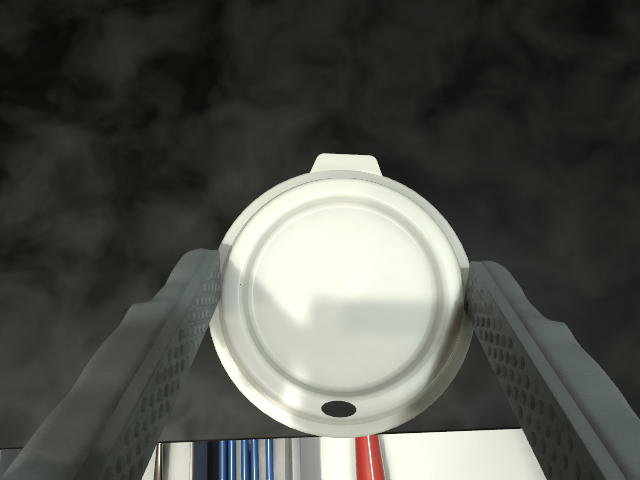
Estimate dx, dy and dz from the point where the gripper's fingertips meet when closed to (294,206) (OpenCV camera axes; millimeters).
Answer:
(-16, -23, 2)

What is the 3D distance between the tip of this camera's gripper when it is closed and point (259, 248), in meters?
0.029

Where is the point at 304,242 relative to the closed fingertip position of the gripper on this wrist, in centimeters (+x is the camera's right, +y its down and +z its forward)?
(-1.3, -1.2, 0.3)

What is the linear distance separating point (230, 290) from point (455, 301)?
2.78 inches

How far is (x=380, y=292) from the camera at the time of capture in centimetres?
16.7

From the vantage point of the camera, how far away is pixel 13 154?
1.026 ft

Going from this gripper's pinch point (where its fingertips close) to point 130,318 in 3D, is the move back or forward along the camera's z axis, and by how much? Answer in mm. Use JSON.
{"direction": "back", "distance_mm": 45}

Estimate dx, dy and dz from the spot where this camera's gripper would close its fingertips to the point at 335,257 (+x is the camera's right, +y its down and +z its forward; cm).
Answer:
(-0.2, -0.7, 0.2)

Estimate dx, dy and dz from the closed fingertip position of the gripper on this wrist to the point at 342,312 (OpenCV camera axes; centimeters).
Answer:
(0.0, 1.1, -0.2)

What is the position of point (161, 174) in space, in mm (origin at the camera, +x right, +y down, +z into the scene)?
(-95, -39, 310)

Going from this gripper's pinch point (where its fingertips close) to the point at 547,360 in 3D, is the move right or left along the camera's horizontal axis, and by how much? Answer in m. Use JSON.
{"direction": "right", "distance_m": 0.042}

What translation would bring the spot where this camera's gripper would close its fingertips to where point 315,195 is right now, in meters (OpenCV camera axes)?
(-0.009, -0.027, 0.002)

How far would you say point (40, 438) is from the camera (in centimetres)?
8.5

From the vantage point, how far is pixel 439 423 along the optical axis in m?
0.282

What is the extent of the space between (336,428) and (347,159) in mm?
90

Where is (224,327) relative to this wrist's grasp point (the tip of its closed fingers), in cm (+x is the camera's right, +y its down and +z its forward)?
(-3.8, 1.5, -0.3)

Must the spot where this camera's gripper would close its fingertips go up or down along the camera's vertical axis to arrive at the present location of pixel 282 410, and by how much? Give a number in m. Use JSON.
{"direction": "down", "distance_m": 0.041}

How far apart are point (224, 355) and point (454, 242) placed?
8.5 cm

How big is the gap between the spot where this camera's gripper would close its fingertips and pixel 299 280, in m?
0.014

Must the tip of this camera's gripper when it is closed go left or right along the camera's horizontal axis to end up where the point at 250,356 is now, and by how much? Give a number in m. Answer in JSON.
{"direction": "left", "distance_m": 0.029}
